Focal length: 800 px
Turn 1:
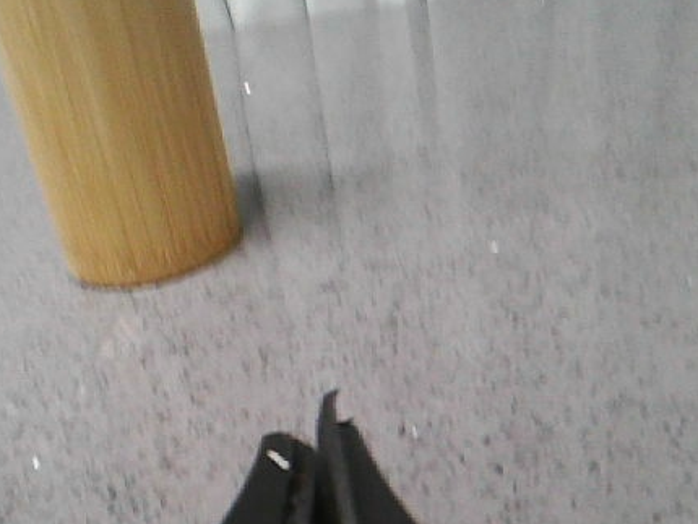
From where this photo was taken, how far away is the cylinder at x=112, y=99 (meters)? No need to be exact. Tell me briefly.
0.29 metres or so.
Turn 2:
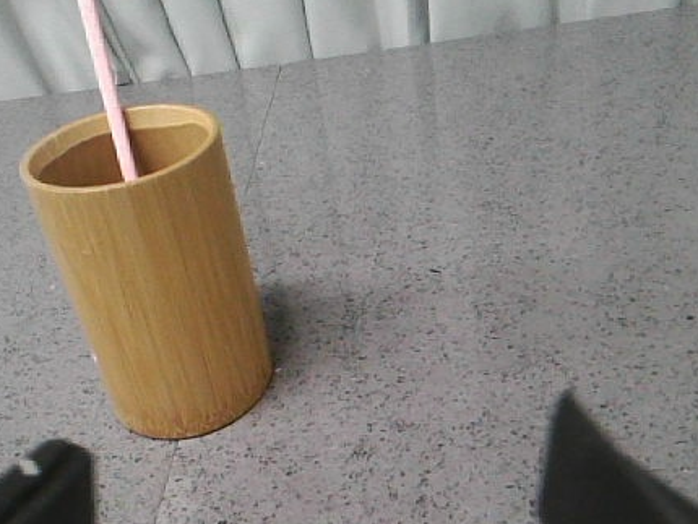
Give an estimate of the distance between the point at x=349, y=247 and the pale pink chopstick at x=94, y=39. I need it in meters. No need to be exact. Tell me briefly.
Looks like 0.20 metres.
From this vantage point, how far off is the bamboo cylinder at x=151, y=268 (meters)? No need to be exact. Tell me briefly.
Approximately 0.31 metres.
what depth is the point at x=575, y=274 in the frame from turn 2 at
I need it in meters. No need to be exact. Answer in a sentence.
The camera is 0.43 metres from the point at x=575, y=274 in the frame from turn 2.
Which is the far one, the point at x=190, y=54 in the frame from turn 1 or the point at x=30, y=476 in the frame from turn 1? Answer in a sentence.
The point at x=190, y=54 in the frame from turn 1 is deeper.
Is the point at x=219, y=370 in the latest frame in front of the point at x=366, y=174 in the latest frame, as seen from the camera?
Yes
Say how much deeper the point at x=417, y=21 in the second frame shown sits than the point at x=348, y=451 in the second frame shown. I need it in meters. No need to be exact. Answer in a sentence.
The point at x=417, y=21 in the second frame shown sits 0.40 metres further back.
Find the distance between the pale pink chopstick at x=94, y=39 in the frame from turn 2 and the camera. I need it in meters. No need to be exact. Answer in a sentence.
It's roughly 0.33 metres from the lens.
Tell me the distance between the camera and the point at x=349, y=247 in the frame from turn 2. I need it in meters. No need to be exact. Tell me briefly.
Estimated at 0.48 metres.
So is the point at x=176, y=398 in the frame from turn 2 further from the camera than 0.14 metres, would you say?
Yes
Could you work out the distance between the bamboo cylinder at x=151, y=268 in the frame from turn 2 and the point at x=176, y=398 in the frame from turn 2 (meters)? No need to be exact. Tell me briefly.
Just about 0.07 metres.
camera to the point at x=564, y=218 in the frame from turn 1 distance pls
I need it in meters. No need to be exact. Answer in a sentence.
I'd say 0.33 metres.
